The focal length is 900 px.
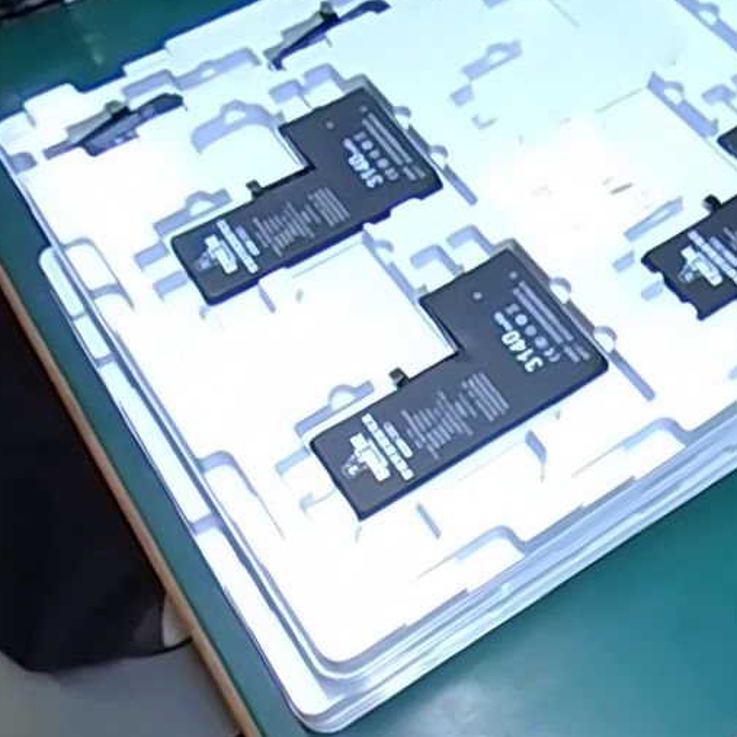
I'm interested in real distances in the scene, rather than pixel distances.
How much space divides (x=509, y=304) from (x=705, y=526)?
0.347 ft

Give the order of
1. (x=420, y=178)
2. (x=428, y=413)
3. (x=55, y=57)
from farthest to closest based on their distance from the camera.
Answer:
(x=55, y=57) → (x=420, y=178) → (x=428, y=413)

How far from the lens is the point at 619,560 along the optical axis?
12.04 inches

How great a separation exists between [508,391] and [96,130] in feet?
0.70

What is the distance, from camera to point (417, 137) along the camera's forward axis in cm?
35.2

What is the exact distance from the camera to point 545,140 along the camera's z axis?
0.34 metres

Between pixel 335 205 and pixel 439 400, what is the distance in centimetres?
9.0

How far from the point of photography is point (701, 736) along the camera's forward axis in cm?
26.9

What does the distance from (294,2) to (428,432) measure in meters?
0.23

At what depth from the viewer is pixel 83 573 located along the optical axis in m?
0.91

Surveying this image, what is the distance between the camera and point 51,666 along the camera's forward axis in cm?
98.1

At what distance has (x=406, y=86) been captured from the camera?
363mm

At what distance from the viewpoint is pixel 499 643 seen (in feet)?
0.98

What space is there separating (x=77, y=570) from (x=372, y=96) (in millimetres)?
682

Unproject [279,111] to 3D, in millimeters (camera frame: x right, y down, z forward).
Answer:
(-32, -97, 364)

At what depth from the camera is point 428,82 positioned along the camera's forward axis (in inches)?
14.22

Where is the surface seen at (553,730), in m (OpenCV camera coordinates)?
(0.059, 0.117, 0.277)

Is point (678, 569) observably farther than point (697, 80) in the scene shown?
No

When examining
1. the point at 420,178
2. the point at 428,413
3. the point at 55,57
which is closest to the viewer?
the point at 428,413

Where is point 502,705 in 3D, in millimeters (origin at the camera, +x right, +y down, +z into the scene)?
(44, 111, 285)

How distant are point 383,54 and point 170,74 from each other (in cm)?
9.7

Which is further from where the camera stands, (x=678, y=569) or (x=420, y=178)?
(x=420, y=178)

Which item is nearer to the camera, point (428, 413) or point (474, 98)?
point (428, 413)
